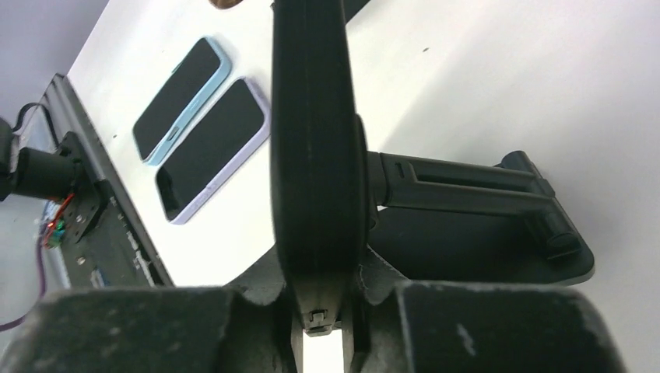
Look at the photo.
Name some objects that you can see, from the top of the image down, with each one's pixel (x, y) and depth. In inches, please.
- light blue smartphone: [205, 67]; 13.9 in
- purple smartphone: [236, 124]; 11.9 in

